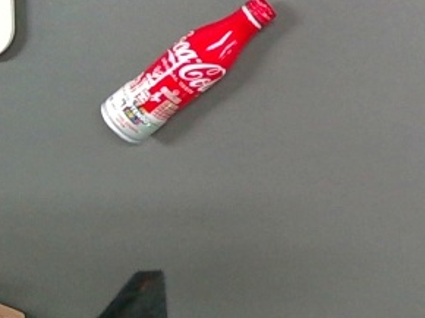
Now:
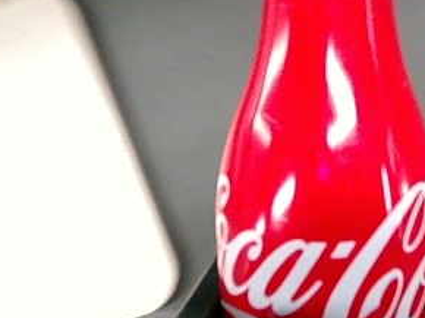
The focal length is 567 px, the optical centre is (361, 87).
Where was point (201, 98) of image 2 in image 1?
out of view
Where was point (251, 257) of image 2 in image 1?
moved
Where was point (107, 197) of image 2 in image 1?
out of view
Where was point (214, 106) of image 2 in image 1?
out of view
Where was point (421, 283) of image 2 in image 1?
moved
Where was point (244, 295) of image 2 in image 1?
moved
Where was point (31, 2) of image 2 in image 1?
out of view
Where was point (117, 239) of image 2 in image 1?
out of view
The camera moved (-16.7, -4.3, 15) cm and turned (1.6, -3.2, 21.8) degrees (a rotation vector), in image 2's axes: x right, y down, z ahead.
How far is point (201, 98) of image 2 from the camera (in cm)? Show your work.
Same point in image 1: out of view, so can't triangulate
Depth by eye ≈ 42.7 cm
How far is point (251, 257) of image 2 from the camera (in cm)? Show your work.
Same point in image 1: it moved, so can't triangulate
Depth by eye ≈ 9.8 cm
